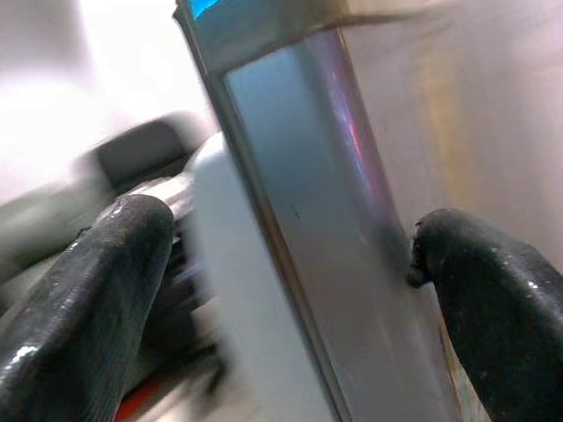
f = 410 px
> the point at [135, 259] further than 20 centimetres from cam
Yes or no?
no
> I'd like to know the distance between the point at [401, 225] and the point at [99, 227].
6.9 centimetres
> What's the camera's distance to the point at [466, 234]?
8.1 centimetres
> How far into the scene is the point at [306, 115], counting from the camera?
8.9 centimetres
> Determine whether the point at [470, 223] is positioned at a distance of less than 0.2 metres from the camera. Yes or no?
yes
